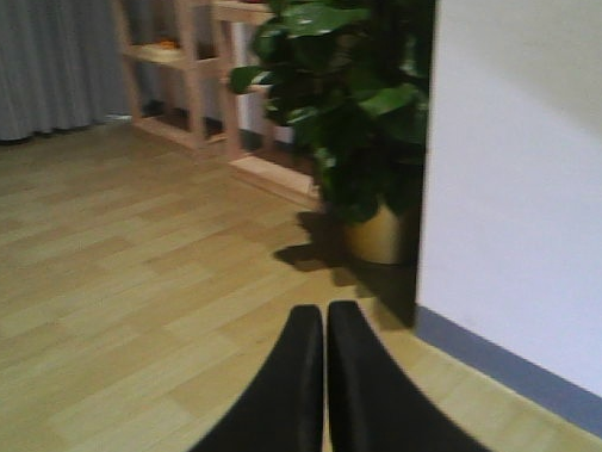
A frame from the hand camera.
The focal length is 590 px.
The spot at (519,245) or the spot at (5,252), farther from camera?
spot at (5,252)
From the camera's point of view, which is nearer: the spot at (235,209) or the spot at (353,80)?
spot at (353,80)
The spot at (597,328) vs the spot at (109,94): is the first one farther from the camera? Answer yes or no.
no
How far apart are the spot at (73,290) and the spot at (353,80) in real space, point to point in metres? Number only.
1.11
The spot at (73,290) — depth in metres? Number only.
1.92
